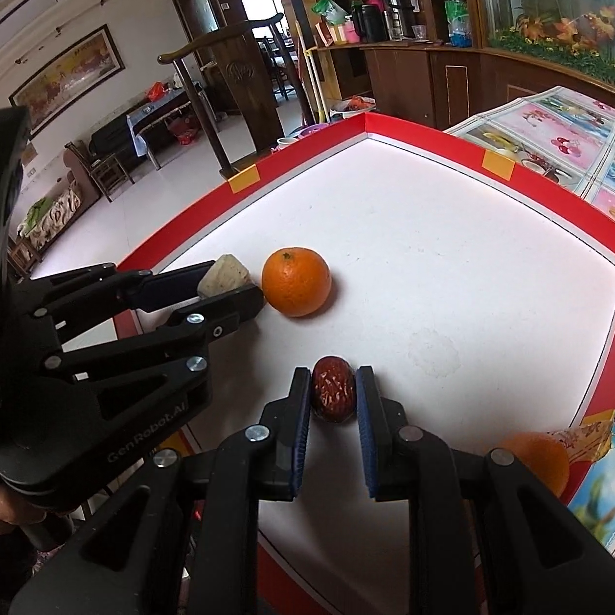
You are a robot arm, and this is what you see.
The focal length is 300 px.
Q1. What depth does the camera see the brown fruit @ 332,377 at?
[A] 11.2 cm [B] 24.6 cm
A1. A

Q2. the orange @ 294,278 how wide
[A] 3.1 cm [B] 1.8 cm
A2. A

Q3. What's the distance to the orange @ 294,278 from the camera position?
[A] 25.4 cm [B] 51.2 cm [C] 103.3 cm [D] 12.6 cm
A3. D

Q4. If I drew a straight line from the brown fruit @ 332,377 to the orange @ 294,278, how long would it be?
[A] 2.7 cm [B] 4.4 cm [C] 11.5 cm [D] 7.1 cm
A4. B

